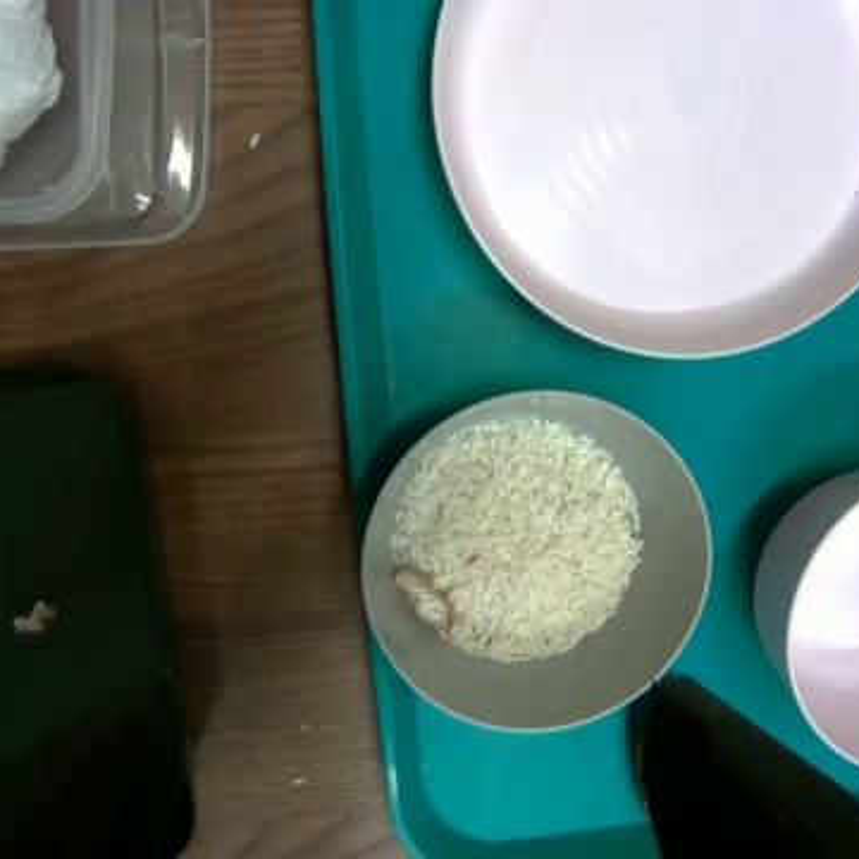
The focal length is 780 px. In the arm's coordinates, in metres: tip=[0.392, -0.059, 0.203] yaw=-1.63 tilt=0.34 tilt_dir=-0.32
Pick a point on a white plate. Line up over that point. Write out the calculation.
White plate: at (688, 141)
Going straight down, the gripper lands at: (366, 455)
Gap right in the image ≈ 0.120 m
Gap up in the image ≈ 0.118 m
Image right, in the arm's axes = (cos(yaw), sin(yaw)) = (cos(-1.63), sin(-1.63)) = (-0.059, -0.998)
Image up, in the arm's axes = (-sin(yaw), cos(yaw)) = (0.998, -0.059)
Move = gap right * image right + gap up * image up = 0.120 * (-0.059, -0.998) + 0.118 * (0.998, -0.059) = (0.111, -0.127) m
New position = tip + move = (0.392, -0.059) + (0.111, -0.127) = (0.503, -0.186) m
Length of the move = sqrt(0.111^2 + (-0.127)^2) = 0.169 m
Lined up already (within 0.02 m)? 0.169 >= 0.02, so no
